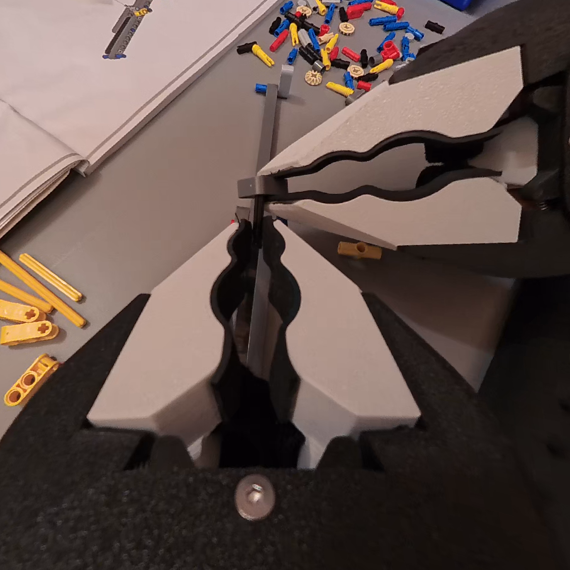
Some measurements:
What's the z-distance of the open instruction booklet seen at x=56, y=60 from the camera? 204 mm
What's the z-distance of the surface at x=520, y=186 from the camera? 136 mm
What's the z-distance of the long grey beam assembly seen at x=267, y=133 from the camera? 211 mm
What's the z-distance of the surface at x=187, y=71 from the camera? 220 mm
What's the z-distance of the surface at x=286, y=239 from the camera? 120 mm
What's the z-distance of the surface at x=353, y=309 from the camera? 93 mm
